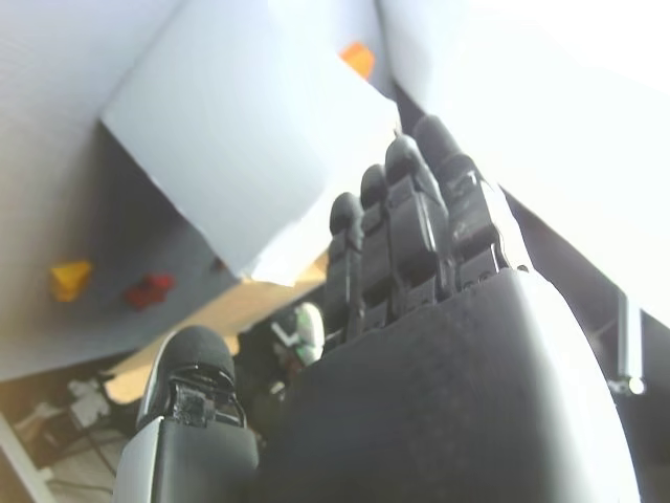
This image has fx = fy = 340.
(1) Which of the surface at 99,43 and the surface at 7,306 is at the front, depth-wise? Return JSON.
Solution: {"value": "surface at 99,43"}
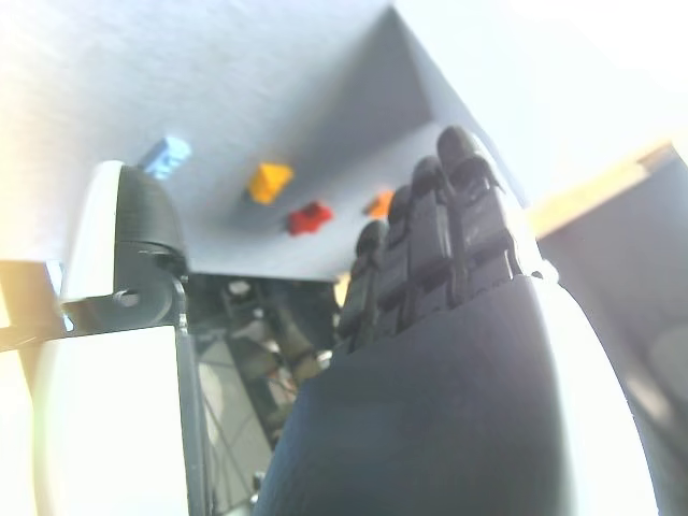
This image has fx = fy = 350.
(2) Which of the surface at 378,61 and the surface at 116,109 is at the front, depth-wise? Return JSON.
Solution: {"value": "surface at 116,109"}
